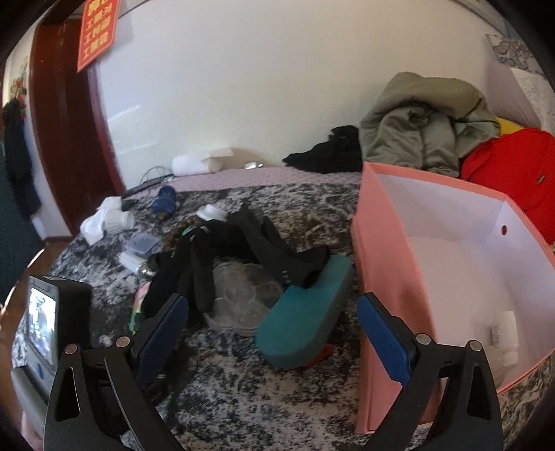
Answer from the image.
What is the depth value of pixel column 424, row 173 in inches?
About 10.2 inches from the camera.
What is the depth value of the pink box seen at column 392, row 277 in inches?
About 6.2 inches from the camera.
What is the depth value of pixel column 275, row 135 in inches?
About 26.3 inches from the camera.
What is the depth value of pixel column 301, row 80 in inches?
About 21.3 inches from the camera.
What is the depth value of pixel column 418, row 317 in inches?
About 4.0 inches from the camera.
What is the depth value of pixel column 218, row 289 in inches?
About 9.9 inches from the camera.
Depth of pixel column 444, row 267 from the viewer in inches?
The depth is 10.4 inches.
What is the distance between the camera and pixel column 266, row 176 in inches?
About 23.1 inches from the camera.
